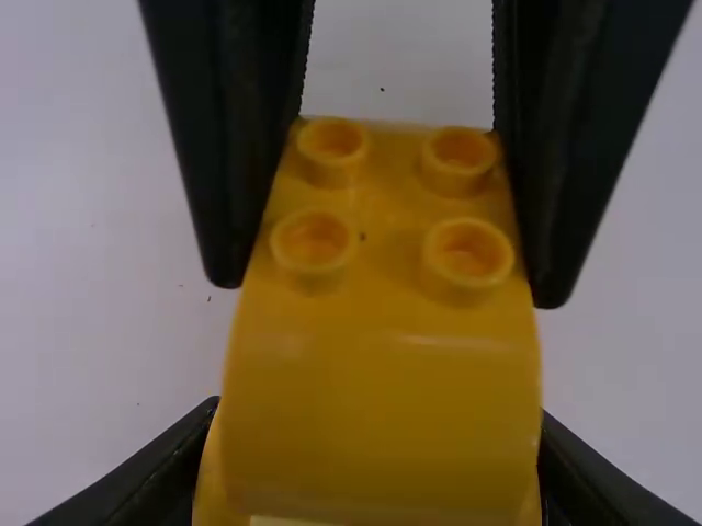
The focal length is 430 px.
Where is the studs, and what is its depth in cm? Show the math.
Pixel: (468, 254)
Edges: (422, 261), (513, 261)
Size in the image = 513 − 422 = 91 px
Actual size ≈ 1.0 cm
Distance from the camera = focal length × actual size ÷ size in the image = 430 × 1.0 ÷ 91 = 4.7 cm
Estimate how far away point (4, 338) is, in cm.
11.2
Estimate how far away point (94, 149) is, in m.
0.140
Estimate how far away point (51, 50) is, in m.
0.163
